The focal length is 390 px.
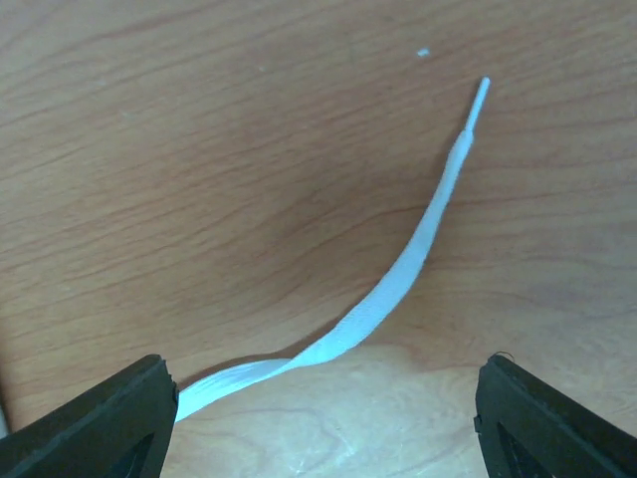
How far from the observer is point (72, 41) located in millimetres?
159

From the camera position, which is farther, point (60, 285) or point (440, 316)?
point (60, 285)

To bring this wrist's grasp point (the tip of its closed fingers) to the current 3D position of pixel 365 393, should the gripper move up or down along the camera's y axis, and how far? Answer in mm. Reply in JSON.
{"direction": "down", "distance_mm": 21}

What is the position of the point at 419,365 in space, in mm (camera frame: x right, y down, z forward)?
(35, 44, 134)

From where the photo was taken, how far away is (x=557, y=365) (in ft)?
0.414

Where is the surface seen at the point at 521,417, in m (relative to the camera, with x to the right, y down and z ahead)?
(0.037, 0.033, 0.072)

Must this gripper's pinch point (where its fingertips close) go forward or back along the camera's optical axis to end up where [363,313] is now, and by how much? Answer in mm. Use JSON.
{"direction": "forward", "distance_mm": 41}

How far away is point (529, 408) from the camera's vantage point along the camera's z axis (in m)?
0.069

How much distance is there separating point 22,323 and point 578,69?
0.765ft

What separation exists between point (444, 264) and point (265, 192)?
6.9cm

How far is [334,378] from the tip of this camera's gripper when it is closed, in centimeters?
4.8

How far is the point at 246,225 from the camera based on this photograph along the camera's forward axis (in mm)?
146

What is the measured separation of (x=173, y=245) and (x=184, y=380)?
0.053 meters

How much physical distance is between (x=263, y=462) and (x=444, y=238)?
10.7cm

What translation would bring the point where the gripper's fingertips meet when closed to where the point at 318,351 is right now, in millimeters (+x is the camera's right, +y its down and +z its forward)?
(-1, 7, 45)

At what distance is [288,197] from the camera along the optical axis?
143mm

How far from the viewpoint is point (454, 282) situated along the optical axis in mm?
132

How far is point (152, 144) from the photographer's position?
0.501 feet

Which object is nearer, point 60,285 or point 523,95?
point 523,95

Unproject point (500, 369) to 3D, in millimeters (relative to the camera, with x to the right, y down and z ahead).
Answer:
(38, 27, 80)

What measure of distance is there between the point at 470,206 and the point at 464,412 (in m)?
0.070

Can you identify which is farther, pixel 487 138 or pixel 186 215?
pixel 186 215

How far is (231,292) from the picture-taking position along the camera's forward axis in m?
0.147

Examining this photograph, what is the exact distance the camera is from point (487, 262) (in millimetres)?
130

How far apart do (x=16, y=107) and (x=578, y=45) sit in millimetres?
216
